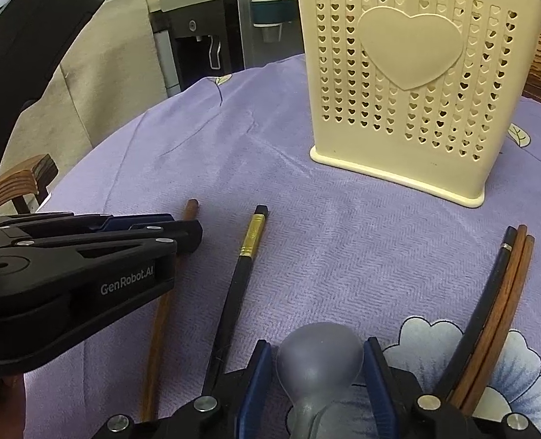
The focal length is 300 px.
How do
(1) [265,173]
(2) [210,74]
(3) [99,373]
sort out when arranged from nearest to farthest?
(3) [99,373], (1) [265,173], (2) [210,74]

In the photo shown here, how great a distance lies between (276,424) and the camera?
0.325 ft

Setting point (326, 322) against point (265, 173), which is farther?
point (265, 173)

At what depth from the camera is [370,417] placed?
9.4 centimetres

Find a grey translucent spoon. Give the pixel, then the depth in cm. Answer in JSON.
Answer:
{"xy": [315, 412], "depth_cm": 9.9}

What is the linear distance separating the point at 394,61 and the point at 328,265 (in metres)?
0.12

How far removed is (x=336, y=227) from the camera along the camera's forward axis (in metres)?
0.17

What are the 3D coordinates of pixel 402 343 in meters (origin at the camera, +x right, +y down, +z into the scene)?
(0.057, 0.054, 0.115)

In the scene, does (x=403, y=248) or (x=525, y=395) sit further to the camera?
(x=403, y=248)

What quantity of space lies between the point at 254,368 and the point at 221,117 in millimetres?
273

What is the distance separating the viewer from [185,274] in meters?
0.16

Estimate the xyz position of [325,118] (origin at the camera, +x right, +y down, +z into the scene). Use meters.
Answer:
(0.036, -0.071, 0.199)

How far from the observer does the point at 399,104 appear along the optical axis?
16.0 centimetres

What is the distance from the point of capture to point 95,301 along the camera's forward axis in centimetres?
6.7

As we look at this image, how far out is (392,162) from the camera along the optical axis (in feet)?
0.62

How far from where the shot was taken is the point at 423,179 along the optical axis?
184 mm

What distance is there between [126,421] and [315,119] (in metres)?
0.20

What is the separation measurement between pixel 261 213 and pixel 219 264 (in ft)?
0.13
